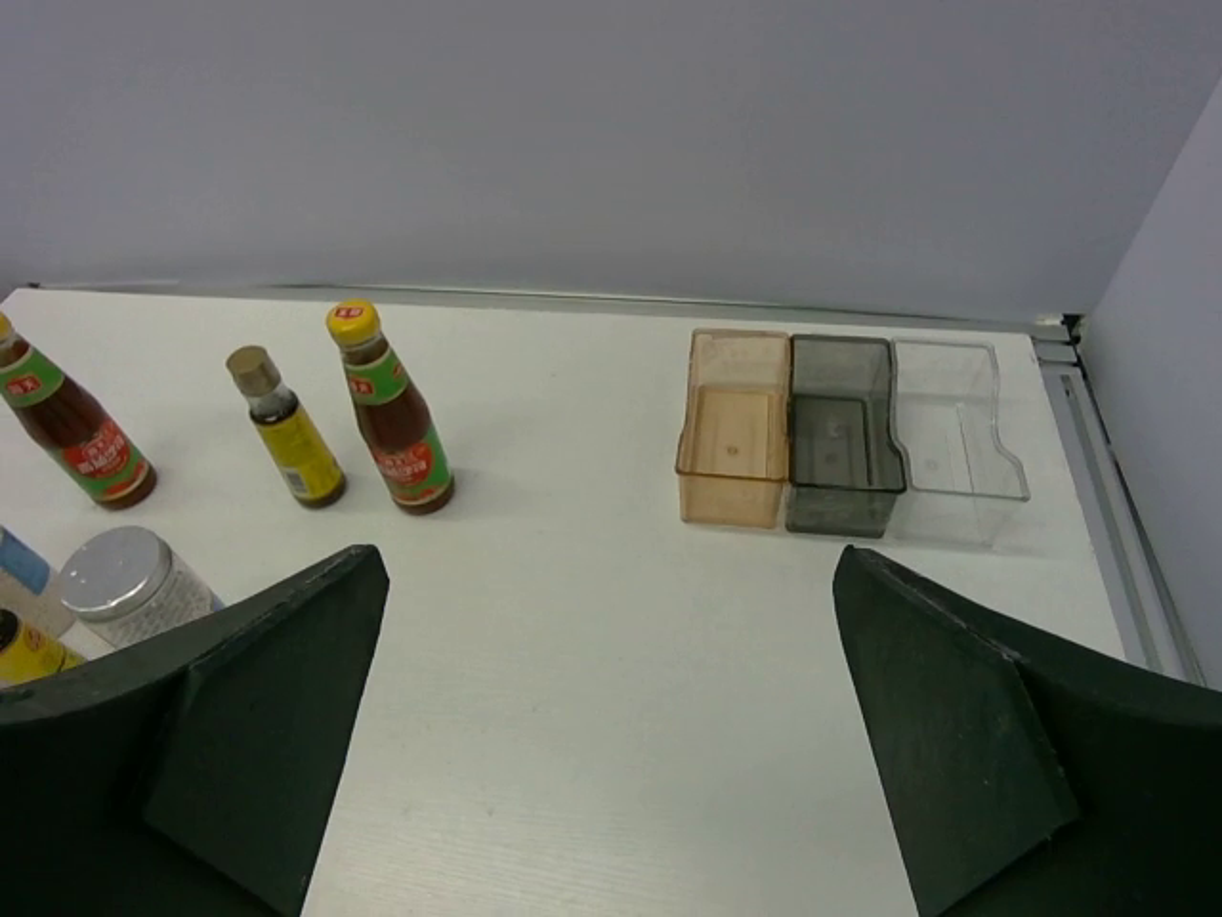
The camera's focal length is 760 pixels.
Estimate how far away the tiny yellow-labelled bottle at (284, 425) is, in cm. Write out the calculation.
True size ≈ 3.6 cm
Edges: (262, 438), (306, 414)
Apparent size = sqrt((306 - 262)^2 + (438 - 414)^2) = 50 px
Depth = focal length * true size / apparent size = 760 * 3.6 / 50 = 54.7 cm
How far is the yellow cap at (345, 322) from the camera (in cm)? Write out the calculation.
True size ≈ 3.3 cm
Edges: (327, 322), (379, 322)
Apparent size = 379 - 327 = 52 px
Depth = focal length * true size / apparent size = 760 * 3.3 / 52 = 48.2 cm
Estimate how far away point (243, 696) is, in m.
0.094
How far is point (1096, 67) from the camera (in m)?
0.550
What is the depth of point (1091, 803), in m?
0.068
